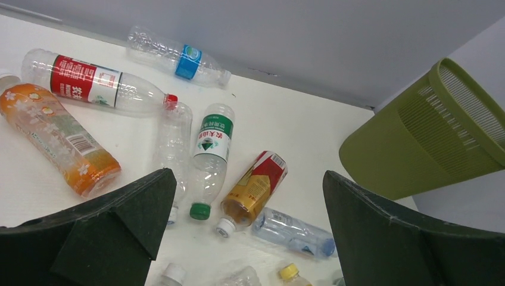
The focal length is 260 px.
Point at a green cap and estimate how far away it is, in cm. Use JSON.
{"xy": [200, 208], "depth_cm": 40.6}
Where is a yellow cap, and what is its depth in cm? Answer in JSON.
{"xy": [290, 271], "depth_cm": 43.8}
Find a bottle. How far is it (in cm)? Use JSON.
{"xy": [34, 112], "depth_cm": 33.9}
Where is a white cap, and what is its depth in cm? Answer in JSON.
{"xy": [225, 227], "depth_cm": 40.8}
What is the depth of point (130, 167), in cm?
42.6
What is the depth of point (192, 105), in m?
0.552
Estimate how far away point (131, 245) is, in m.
0.100
